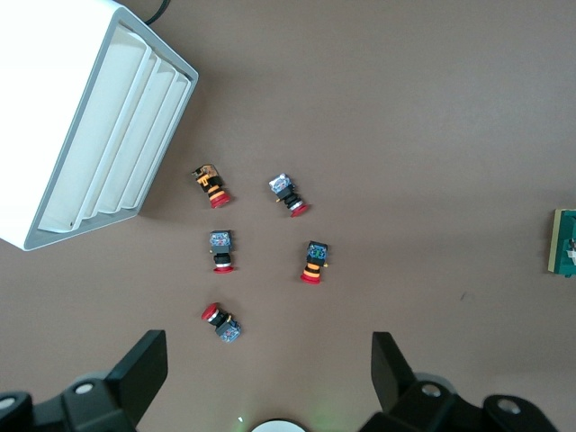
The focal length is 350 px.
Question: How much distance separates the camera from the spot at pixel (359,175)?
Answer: About 644mm

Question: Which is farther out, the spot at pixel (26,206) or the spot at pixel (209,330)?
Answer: The spot at pixel (209,330)

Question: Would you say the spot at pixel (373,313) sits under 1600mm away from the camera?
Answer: Yes

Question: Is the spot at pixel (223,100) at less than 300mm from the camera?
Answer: No

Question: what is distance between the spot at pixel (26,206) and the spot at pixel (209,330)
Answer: About 420mm

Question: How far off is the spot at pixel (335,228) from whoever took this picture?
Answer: About 660mm

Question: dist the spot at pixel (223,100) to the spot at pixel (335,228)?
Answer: About 310mm

